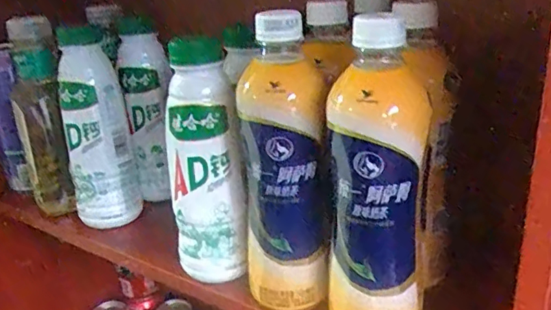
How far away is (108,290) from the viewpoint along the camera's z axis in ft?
2.508

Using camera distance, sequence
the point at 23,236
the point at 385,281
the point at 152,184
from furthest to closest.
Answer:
1. the point at 23,236
2. the point at 152,184
3. the point at 385,281

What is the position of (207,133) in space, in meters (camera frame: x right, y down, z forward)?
(-0.051, -0.016, 0.394)

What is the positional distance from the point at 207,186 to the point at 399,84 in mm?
175

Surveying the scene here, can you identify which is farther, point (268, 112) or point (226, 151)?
point (226, 151)

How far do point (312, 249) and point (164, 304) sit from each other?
0.447 meters

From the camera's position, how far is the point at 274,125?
13.66 inches

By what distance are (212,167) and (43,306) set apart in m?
0.515

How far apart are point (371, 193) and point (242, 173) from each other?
0.381 ft

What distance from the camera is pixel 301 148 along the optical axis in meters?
0.355

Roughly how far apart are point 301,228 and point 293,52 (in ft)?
0.401

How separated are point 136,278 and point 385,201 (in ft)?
1.773

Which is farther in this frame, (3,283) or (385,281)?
(3,283)

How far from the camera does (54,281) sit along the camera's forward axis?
0.746 metres

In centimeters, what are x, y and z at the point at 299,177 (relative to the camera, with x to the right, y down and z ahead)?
(1.7, 1.6, 36.1)

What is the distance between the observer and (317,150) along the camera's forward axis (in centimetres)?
35.7

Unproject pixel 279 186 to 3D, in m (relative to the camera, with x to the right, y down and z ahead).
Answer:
(0.003, 0.022, 0.361)

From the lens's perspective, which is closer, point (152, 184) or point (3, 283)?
point (152, 184)

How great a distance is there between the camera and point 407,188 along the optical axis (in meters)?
0.321

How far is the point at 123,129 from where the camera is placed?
0.524 metres

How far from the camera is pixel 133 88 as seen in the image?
0.530m

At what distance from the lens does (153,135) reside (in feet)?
1.845

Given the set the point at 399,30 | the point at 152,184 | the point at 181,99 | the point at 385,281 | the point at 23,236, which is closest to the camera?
the point at 399,30
